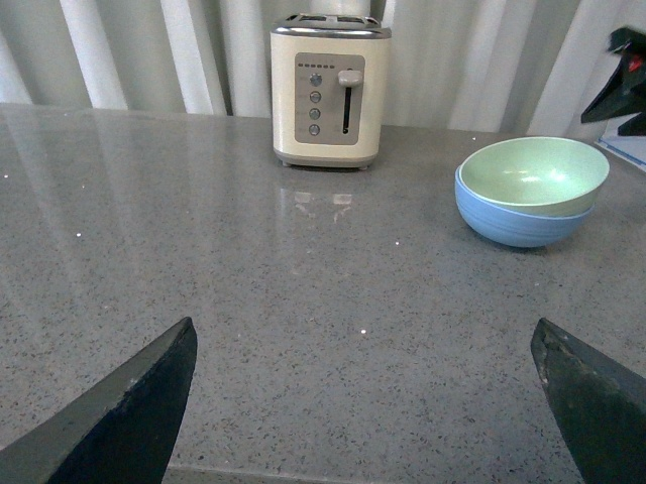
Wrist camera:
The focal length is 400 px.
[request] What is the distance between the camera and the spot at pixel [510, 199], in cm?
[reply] The camera is 46.6cm from the spot at pixel [510, 199].
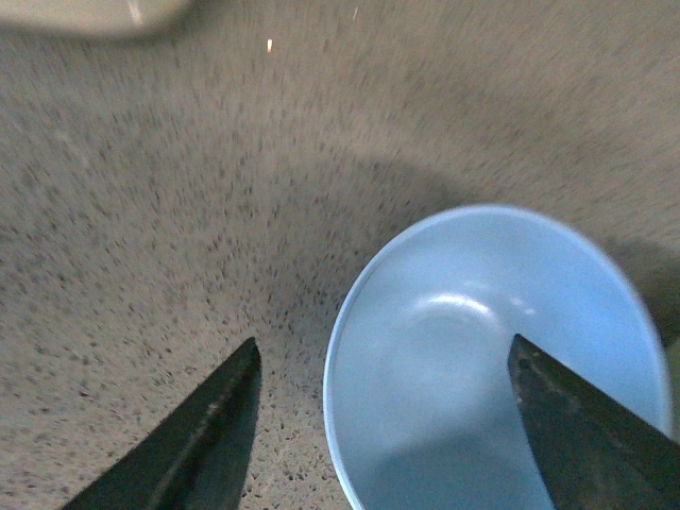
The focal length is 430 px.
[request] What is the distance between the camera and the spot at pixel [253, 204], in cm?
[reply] The camera is 19.8cm from the spot at pixel [253, 204].
